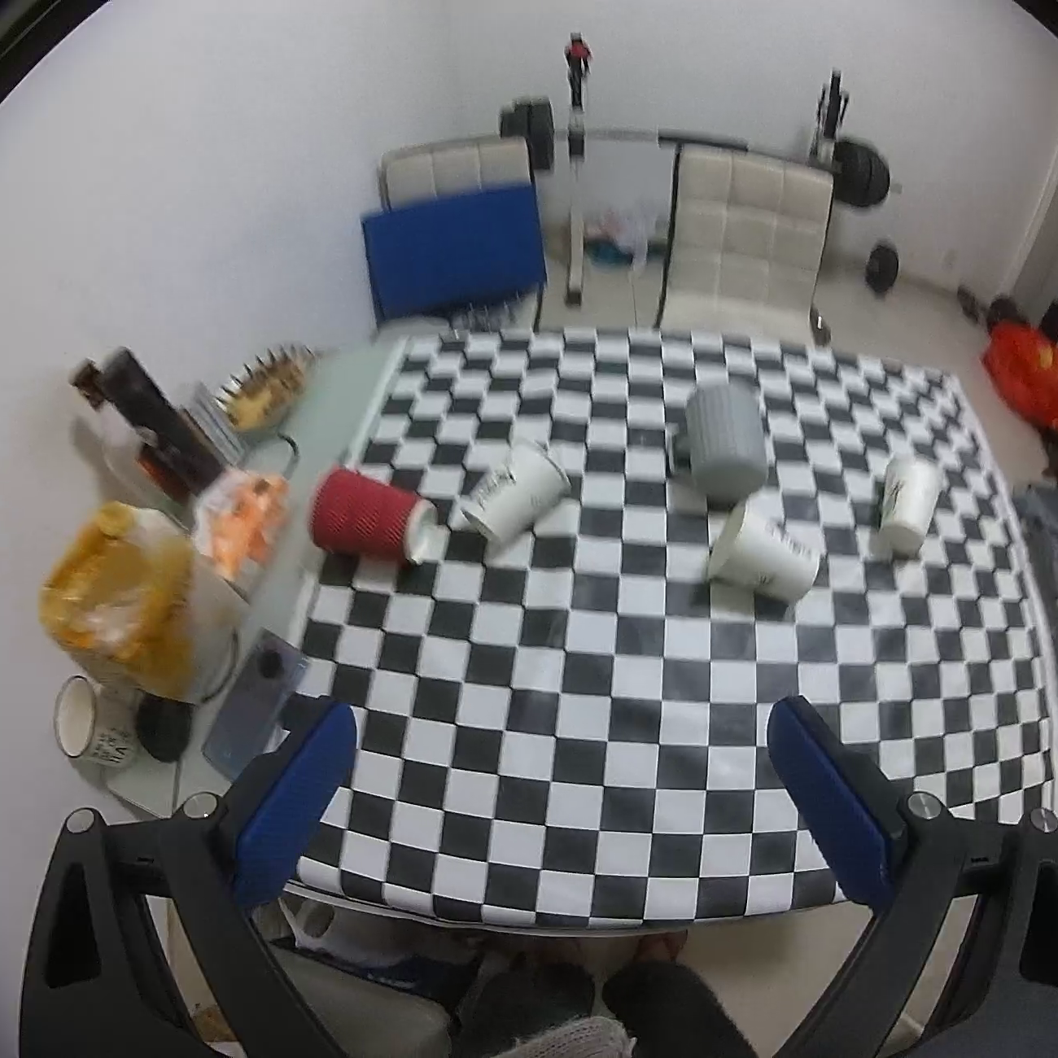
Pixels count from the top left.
### If a divider is placed between the white mug at 531,483 and the grey mug at 720,449, on which side of it in the image does the grey mug at 720,449 end up, right or left?
(A) right
(B) left
A

### After rotating the frame by 180°, which direction from the grey mug at 720,449, left or right, would you look to find the white mug at 531,483?
(A) right
(B) left
A

